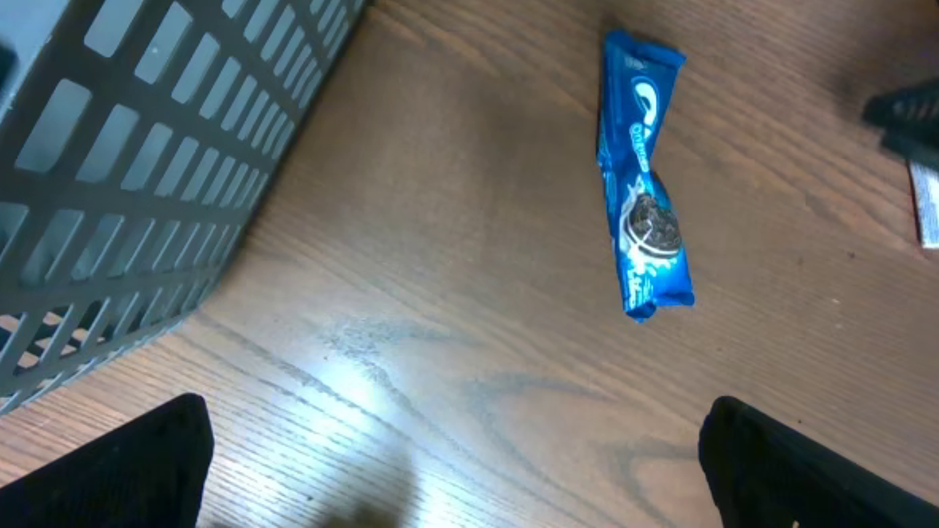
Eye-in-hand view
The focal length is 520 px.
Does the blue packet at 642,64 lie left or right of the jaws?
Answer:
Right
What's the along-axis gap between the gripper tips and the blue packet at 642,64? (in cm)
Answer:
29.8 centimetres
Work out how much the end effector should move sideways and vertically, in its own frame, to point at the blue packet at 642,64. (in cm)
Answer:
12.9 centimetres to the right; 2.7 centimetres up
